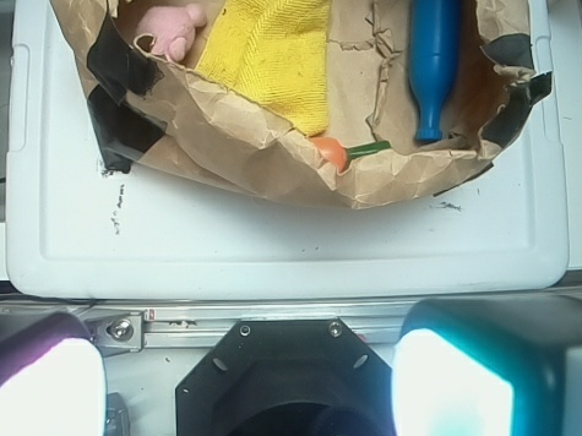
**Along the viewing direction, how far away is the paper bowl located at 229,145? No need to be exact.**
about 0.19 metres

**What's the depth of the cloth located at 273,44 in this frame? No need to be exact.**
about 0.27 metres

**Which lies at the greater depth: the spot at 427,244 or the spot at 265,43?**
the spot at 427,244

**how far away is the spot at 523,162 from the camera in this shot
No need to be exact.**
about 0.32 metres

**Does the camera see the spot at 431,167 at a greater distance than the spot at 112,130?**
no

**What depth does the camera see the spot at 38,93 at? No need to be exact.**
about 0.28 metres

**What's the camera's distance to the spot at 413,229? No need to be exact.**
about 0.31 metres

